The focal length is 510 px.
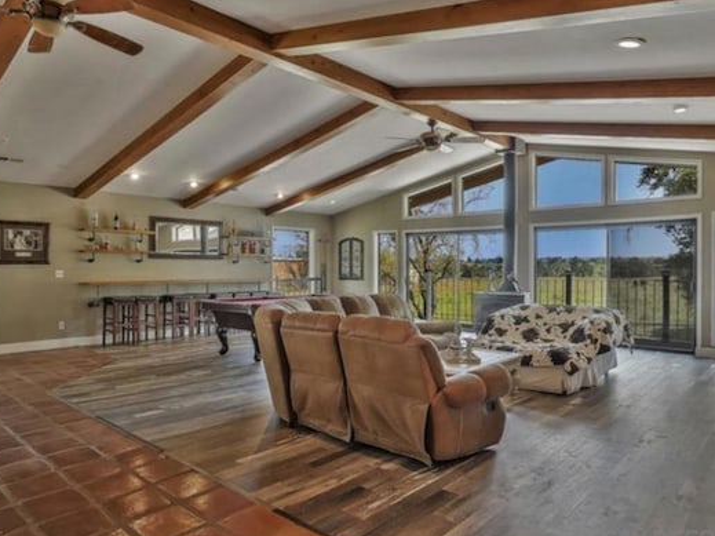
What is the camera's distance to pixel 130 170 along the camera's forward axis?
25.3ft

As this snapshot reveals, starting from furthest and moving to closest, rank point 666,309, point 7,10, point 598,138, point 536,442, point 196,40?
point 666,309 > point 598,138 > point 196,40 > point 536,442 > point 7,10

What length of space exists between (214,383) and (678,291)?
7130mm

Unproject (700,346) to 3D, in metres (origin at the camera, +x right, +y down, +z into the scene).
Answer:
(5.09, 1.17, 7.89)

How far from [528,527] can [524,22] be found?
3.06 metres

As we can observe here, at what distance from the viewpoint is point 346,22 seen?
13.3 ft

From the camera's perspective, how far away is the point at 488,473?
132 inches

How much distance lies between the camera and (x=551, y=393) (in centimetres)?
542

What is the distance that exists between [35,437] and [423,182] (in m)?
8.92

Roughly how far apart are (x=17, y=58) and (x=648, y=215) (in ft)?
28.6

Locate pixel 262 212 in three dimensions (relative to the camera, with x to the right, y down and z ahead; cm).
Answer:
(-209, -121, 1110)

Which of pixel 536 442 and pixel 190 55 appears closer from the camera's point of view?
pixel 536 442

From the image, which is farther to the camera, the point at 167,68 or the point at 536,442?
the point at 167,68

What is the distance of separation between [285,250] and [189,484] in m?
8.97

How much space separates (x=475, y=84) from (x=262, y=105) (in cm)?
261

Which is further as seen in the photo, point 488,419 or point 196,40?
point 196,40

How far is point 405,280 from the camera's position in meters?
11.7

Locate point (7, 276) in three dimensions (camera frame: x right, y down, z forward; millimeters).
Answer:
(-5286, 124, 7472)

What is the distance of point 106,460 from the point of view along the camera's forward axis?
343cm

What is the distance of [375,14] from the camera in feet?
12.7

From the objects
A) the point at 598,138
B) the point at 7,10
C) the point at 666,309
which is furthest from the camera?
the point at 666,309

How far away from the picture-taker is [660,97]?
4.79 m

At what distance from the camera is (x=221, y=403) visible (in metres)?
4.89
